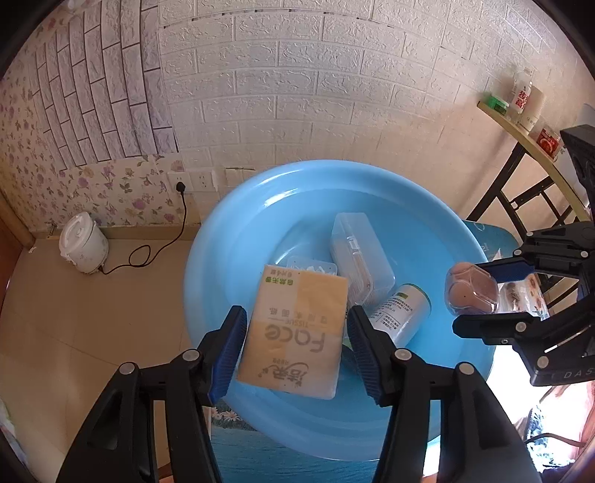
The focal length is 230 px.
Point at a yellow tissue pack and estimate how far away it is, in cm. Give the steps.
Position in the image: (298, 327)
Opposite edges: (249, 323), (342, 339)
Size in pixels = sqrt((342 - 249)**2 + (339 - 323)**2) = 94 px
Real size ~ 4.4 cm
Depth = focal length * real size / size in pixels = 230 * 4.4 / 94 = 10.8 cm
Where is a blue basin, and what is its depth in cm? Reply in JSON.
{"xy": [208, 260], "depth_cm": 14.9}
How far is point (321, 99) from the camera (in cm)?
48.0
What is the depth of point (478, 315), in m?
0.102
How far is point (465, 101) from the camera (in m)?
0.414
